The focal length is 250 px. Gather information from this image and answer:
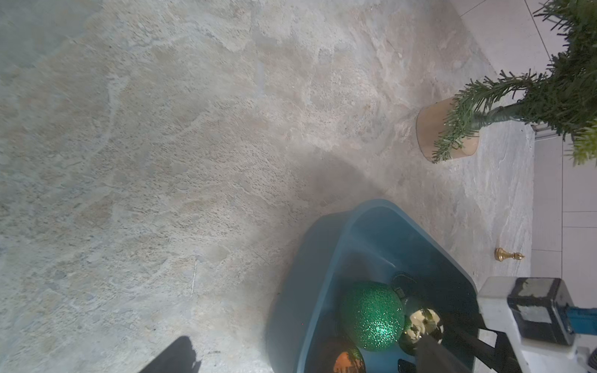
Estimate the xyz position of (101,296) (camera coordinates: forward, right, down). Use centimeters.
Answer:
(14.7, -11.5, 6.0)

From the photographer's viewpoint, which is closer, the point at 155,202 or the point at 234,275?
the point at 155,202

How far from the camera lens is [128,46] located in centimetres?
16.6

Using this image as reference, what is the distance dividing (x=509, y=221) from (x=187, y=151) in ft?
2.135

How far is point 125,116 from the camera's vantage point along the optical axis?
16.1 cm

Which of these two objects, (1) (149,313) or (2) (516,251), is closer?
(1) (149,313)

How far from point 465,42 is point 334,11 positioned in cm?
32.6

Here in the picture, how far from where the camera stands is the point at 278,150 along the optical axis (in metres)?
0.219

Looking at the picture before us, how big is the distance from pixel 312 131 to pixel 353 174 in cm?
6.4

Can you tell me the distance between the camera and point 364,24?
0.296 meters

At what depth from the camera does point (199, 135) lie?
18.5 centimetres

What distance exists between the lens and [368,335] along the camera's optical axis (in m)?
0.199

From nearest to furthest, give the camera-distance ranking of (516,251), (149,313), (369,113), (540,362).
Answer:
(149,313) → (540,362) → (369,113) → (516,251)

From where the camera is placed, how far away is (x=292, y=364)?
0.148 m

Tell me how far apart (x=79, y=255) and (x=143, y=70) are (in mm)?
112

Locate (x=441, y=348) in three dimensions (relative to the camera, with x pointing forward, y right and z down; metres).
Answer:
(0.078, 0.047, 0.050)

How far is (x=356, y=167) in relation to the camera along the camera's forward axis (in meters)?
0.271

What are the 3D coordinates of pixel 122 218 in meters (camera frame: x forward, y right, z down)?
(0.156, -0.107, 0.019)

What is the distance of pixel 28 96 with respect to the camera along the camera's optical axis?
0.139m

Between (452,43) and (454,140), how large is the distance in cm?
22.8

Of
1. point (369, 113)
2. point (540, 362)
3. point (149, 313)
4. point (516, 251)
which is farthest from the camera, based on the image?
point (516, 251)

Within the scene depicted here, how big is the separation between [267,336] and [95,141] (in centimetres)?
17.2

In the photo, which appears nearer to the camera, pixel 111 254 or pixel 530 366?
pixel 111 254
